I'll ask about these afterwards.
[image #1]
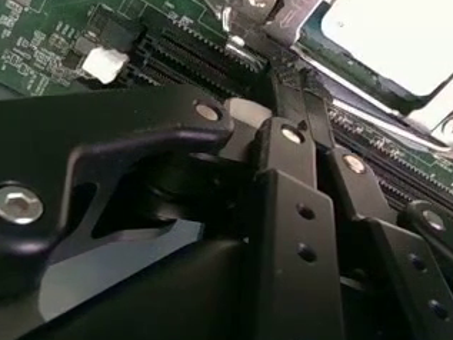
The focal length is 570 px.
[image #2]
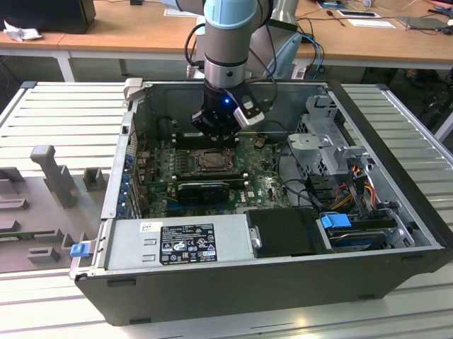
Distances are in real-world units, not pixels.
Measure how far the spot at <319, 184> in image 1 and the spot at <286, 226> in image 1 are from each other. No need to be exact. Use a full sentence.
Between the spot at <319, 184> in image 1 and the spot at <286, 226> in image 1, the distance is 0.04 meters.
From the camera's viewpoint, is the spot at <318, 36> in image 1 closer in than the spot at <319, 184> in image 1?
no
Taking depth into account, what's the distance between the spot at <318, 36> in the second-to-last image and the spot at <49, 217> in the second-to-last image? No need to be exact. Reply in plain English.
Straight-line distance, the spot at <318, 36> in the second-to-last image to the spot at <49, 217> in the second-to-last image: 0.10 meters.
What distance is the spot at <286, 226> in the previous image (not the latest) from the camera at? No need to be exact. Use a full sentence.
From the lens, the spot at <286, 226> in the previous image (not the latest) is about 0.09 meters away.
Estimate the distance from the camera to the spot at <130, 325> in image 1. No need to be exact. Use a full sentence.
The spot at <130, 325> in image 1 is at a depth of 0.07 meters.
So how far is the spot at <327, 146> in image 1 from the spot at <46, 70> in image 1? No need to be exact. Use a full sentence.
From the spot at <327, 146> in image 1 to the spot at <46, 70> in image 1 it is 0.09 meters.
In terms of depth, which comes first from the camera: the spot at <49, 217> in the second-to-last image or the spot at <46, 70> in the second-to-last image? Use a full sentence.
Weighing the spot at <49, 217> in the second-to-last image against the spot at <46, 70> in the second-to-last image for camera distance, the nearer is the spot at <49, 217> in the second-to-last image.
